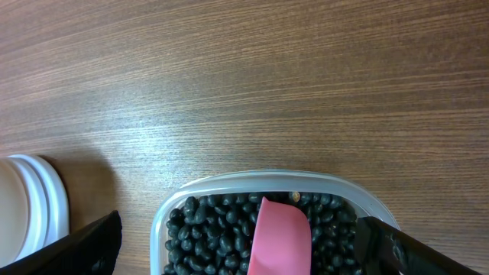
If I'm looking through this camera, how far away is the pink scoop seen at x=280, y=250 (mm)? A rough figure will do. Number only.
142

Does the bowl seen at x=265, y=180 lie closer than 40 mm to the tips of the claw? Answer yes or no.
No.

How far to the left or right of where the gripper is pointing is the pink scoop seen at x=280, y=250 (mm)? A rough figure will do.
right by 22

